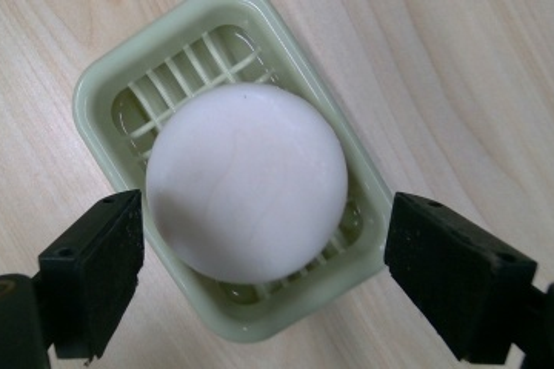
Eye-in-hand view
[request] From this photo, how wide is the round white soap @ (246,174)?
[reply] Best guess: 2.5 in.
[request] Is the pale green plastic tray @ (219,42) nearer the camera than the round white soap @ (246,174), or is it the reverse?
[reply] That's the round white soap.
